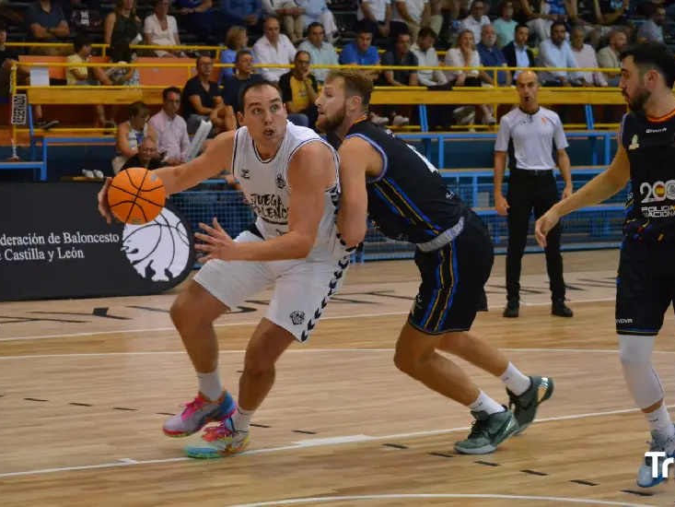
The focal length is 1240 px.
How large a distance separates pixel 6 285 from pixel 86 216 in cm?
107

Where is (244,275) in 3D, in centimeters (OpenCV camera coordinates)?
(-46, 11, 611)

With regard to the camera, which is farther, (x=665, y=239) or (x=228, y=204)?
(x=228, y=204)

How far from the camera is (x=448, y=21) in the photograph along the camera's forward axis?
67.1 ft

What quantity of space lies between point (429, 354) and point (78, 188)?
774 centimetres

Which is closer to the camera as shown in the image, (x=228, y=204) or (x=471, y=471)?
(x=471, y=471)

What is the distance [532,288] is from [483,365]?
7.55 meters

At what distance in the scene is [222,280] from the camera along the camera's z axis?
6.07 meters

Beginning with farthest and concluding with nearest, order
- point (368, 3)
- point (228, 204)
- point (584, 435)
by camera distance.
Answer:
point (368, 3) > point (228, 204) > point (584, 435)

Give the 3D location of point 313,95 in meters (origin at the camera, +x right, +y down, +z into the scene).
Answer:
(-0.31, -2.04, 16.00)

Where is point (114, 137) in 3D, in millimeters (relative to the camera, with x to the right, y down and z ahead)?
(-2917, -1513, 16245)

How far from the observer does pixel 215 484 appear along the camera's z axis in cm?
551

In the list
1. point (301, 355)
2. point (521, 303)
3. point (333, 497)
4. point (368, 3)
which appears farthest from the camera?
point (368, 3)

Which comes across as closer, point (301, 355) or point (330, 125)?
point (330, 125)

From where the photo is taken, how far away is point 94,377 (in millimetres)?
8594

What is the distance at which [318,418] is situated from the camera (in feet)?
23.2

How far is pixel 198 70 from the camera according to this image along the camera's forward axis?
15.7m

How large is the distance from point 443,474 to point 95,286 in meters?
7.94

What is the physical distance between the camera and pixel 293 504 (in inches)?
201

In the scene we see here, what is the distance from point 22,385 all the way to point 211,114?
776 cm

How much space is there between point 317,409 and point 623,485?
238 cm

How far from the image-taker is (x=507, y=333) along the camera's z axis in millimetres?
10543

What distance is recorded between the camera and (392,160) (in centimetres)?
596
